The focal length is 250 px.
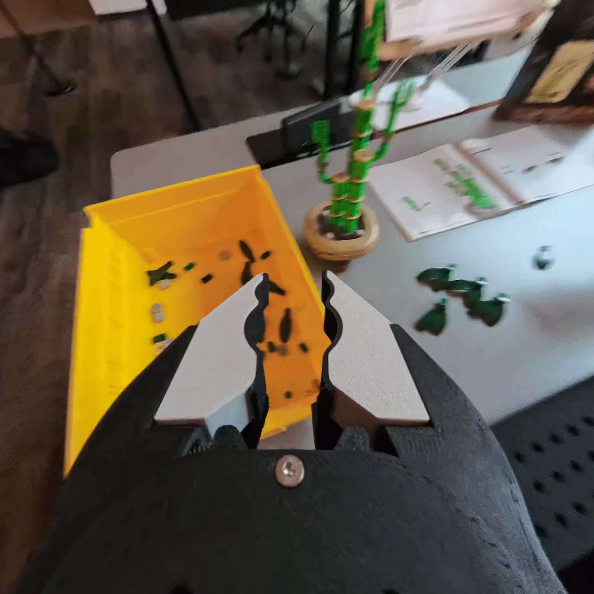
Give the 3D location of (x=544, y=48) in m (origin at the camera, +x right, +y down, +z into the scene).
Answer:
(0.431, -0.432, 0.433)

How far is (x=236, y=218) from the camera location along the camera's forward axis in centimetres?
36.8

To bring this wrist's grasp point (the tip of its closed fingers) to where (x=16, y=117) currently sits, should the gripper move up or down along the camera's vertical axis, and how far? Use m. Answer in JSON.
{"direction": "up", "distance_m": 1.406}

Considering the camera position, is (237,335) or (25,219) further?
(25,219)

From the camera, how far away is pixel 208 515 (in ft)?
0.146

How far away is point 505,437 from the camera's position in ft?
0.798

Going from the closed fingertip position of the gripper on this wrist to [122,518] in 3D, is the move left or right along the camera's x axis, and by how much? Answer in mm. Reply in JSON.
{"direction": "left", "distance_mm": 30}

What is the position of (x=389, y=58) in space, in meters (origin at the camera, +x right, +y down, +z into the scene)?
(0.151, -0.388, 0.406)

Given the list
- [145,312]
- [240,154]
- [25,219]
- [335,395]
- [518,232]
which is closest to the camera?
[335,395]

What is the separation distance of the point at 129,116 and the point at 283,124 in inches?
88.14

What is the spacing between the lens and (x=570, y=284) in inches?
13.31

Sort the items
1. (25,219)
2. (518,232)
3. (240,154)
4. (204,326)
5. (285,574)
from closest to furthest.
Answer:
(285,574) < (204,326) < (518,232) < (240,154) < (25,219)

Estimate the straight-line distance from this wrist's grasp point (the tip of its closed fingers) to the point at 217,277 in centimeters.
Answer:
23.7

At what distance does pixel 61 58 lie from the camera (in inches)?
96.70

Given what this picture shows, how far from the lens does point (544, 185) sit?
16.85 inches

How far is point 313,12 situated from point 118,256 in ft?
12.987

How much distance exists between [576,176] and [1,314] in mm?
2022

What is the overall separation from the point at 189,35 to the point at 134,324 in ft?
12.329

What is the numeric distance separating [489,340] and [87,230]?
1.600 ft

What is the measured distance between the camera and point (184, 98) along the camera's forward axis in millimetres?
1580

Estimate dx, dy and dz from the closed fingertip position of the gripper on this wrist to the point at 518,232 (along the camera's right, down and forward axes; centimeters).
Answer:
(34.1, -8.5, 23.1)

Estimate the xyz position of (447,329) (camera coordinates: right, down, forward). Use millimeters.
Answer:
(191, 41, 316)

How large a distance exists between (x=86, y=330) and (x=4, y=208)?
6.836 ft

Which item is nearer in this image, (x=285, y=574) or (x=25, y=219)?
(x=285, y=574)

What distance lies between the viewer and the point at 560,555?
20.4 centimetres

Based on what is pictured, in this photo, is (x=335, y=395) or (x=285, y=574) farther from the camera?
(x=335, y=395)

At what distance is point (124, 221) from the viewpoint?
0.317m
